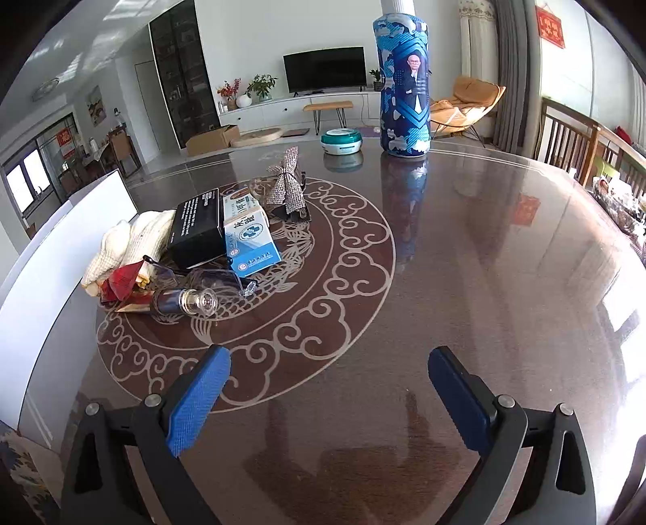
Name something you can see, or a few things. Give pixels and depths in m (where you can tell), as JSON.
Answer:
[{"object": "red packet", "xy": [121, 283], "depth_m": 0.163}, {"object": "tall blue patterned canister", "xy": [404, 81], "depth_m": 0.264}, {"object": "silver bow", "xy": [289, 186], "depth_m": 0.234}, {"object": "cream knit cloth", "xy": [133, 238], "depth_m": 0.216}, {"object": "small glass bottle", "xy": [186, 303]}, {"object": "blue-white medicine box", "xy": [250, 238], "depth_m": 0.202}]

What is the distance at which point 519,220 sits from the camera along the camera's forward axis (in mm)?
229

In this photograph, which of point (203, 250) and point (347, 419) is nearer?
point (347, 419)

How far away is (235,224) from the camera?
0.743 feet

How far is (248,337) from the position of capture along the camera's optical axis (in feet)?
0.552

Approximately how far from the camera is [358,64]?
1.913 m

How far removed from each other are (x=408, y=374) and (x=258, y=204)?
0.689 feet

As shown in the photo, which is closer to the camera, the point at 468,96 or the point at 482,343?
the point at 482,343

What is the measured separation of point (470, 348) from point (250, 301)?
16.8 cm

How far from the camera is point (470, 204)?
0.842 ft

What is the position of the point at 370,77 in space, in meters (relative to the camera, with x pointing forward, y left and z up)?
(2.021, -0.460, 2.157)

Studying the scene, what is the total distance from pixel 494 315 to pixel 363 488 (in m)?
0.149

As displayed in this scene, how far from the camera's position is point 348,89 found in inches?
86.84

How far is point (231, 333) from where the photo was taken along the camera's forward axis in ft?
0.564

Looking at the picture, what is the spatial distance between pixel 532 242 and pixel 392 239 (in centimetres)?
16.6

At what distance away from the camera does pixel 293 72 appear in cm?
207.0

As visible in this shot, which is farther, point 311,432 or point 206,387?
point 311,432

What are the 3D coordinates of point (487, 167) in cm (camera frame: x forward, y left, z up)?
(33.5, -27.6, 18.9)
